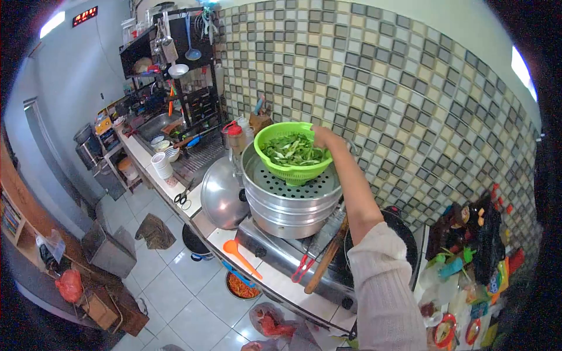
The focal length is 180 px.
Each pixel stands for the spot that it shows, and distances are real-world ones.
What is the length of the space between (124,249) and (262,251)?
5.803 ft

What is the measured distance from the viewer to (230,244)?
0.77 metres

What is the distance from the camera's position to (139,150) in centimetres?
176.9

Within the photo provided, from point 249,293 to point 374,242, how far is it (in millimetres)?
1250

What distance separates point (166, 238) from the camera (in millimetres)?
1445

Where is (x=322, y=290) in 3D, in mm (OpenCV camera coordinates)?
(186, 422, 583)

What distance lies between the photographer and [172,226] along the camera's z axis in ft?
5.01

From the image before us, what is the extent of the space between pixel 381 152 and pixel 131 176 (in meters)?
2.43

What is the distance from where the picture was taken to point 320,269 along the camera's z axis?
1.974ft

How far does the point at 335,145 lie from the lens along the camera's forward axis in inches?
15.30

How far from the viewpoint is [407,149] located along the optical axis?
535mm

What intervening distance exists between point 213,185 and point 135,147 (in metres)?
1.93

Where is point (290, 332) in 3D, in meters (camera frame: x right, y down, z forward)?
(0.120, 1.089, 0.942)

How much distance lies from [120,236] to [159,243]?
0.73 metres

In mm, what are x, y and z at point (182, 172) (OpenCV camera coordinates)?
(-474, -44, 854)

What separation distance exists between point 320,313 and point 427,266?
1.641 ft

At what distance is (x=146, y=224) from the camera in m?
1.56

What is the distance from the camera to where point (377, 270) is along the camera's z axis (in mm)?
193
